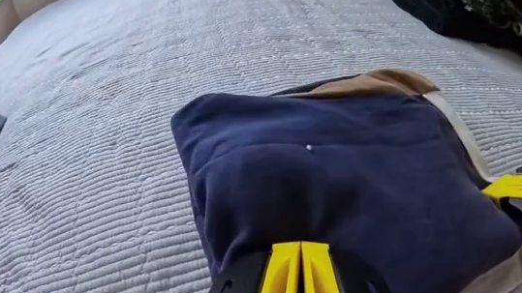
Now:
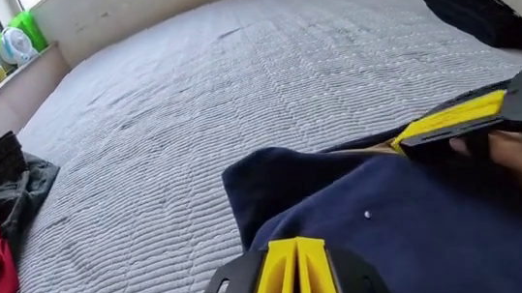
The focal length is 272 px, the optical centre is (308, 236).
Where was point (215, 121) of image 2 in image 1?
[167, 74]
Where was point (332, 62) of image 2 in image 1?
[284, 30]
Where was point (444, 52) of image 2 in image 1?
[391, 33]
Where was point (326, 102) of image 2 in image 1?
[274, 64]
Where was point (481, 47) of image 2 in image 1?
[427, 33]
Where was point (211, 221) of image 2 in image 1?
[159, 160]
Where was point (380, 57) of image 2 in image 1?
[329, 30]
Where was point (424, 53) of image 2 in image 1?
[372, 31]
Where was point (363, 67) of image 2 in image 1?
[312, 37]
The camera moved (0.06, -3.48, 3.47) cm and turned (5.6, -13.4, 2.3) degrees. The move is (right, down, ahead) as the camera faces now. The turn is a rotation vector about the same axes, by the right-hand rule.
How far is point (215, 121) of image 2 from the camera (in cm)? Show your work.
In image 1: (167, 74)
Lens distortion: too large to triangulate
Depth ≈ 38.6 cm
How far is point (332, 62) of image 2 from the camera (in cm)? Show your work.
In image 1: (284, 30)
Lens distortion: too large to triangulate
Depth ≈ 45.3 cm
